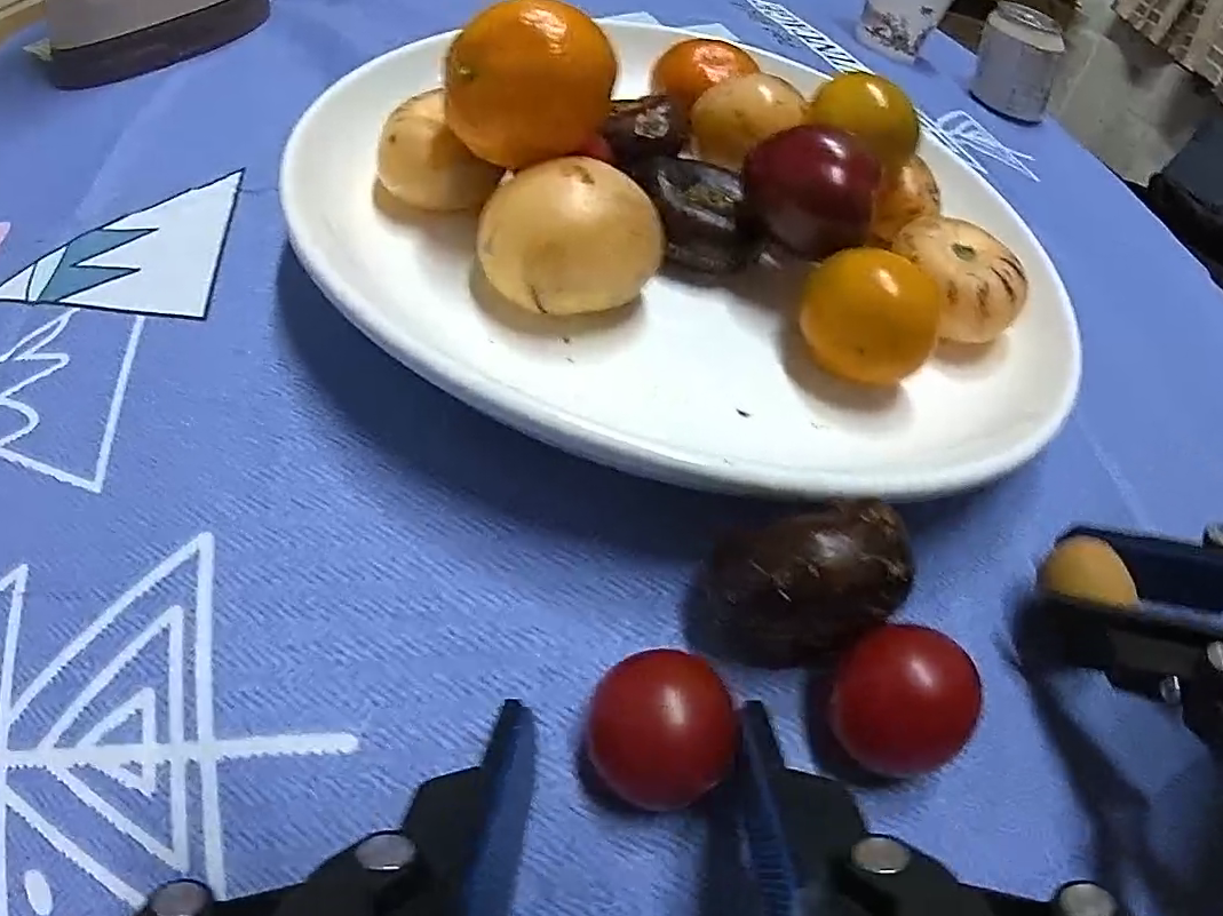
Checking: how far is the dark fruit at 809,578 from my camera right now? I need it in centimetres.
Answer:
12.1 cm
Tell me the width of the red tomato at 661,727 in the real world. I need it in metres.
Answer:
0.027 m
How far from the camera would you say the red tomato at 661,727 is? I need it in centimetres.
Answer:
11.0 cm
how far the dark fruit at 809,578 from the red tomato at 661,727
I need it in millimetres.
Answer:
37 mm
